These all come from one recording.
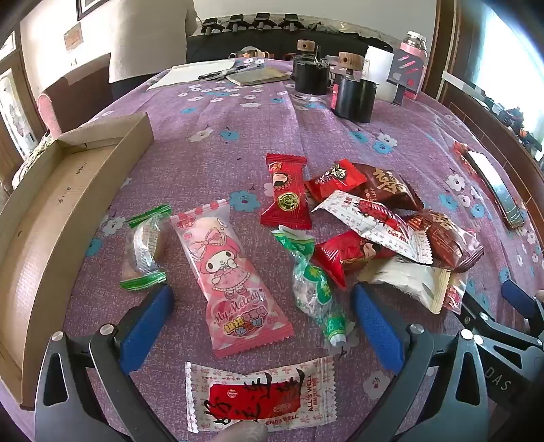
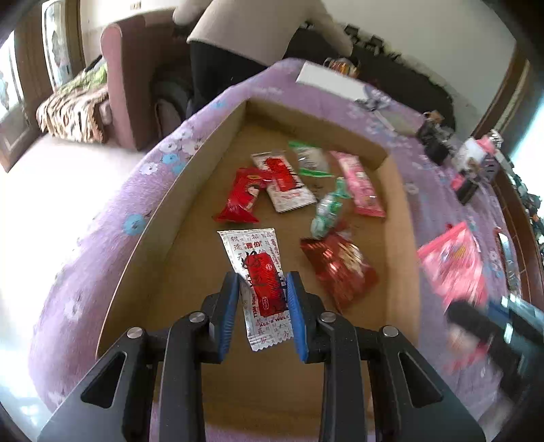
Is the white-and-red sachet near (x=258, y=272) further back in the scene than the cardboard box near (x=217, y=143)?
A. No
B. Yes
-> A. No
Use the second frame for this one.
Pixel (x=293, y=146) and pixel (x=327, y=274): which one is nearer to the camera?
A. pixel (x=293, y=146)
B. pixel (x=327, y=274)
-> B. pixel (x=327, y=274)
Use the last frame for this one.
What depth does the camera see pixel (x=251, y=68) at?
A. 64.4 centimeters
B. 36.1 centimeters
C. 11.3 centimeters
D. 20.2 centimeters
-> A. 64.4 centimeters
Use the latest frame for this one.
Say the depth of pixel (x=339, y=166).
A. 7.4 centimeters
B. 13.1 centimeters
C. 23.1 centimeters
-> C. 23.1 centimeters
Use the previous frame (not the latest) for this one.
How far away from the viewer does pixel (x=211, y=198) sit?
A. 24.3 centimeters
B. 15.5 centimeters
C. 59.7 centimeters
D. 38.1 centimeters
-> B. 15.5 centimeters
